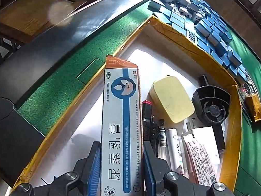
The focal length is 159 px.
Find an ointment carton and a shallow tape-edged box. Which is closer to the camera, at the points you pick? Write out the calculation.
Ointment carton: at (122, 132), depth ≈ 11.2 cm
Shallow tape-edged box: at (235, 121), depth ≈ 22.3 cm
Depths: 11.2 < 22.3
Closer: ointment carton
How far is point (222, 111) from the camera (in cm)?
20.8
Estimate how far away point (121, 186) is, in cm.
9.6
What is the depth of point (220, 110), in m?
0.209
